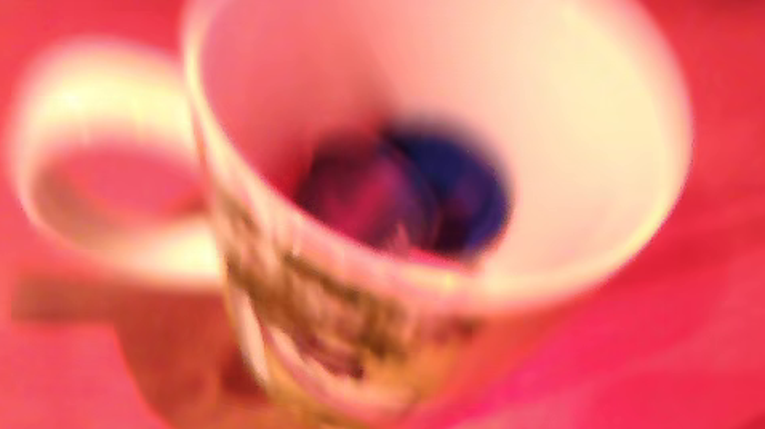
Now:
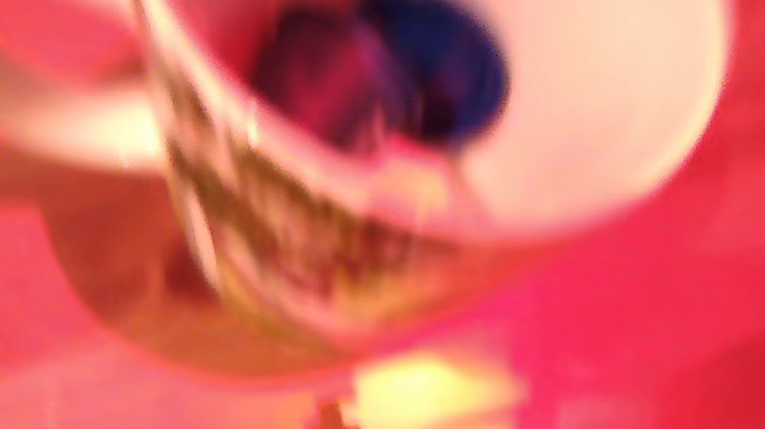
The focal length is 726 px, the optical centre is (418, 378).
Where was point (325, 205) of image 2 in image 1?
[353, 291]
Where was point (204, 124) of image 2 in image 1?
[254, 234]
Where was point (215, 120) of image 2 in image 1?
[263, 230]
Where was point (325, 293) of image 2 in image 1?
[359, 375]
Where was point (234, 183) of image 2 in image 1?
[279, 282]
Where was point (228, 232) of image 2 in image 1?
[274, 327]
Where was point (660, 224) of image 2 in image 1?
[666, 315]
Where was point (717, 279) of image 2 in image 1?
[727, 362]
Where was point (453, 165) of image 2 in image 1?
[470, 272]
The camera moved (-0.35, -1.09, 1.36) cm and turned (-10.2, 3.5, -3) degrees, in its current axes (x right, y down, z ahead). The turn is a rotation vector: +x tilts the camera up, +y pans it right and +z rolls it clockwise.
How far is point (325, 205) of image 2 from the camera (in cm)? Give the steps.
In image 1: (353, 291)
Lens distortion: small
Without the rotation = (353, 291) rotated by (10.2, -3.5, 3) degrees = (313, 150)
Disparity in y = 150 - 205 = -55 px
Pixels from centre = 150 - 378 = -228 px
Depth = (focal length * move down - pixels from centre * move ahead) / disparity = (726 * (-1.09) - (-228) * 1.36) / (-55) = (-791.34 - (-310.08)) / (-55) = -481.26 / (-55) = 8.8 cm
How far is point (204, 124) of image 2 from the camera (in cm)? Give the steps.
In image 1: (254, 234)
Lens distortion: small
Without the rotation = (254, 234) rotated by (10.2, -3.5, 3) degrees = (208, 79)
Disparity in y = 79 - 124 = -45 px
Pixels from centre = 79 - 378 = -299 px
Depth = (focal length * move down - pixels from centre * move ahead) / disparity = (726 * (-1.09) - (-299) * 1.36) / (-45) = (-791.34 - (-406.64)) / (-45) = -384.7 / (-45) = 8.5 cm
